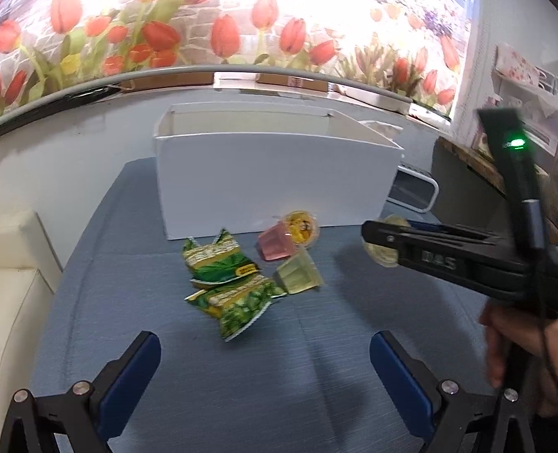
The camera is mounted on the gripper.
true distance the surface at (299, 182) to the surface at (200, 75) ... 45.1 centimeters
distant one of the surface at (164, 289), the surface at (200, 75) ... The surface at (200, 75)
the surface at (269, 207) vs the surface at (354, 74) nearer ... The surface at (269, 207)
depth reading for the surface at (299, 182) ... 27.4 centimeters
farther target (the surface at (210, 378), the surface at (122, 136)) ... The surface at (122, 136)
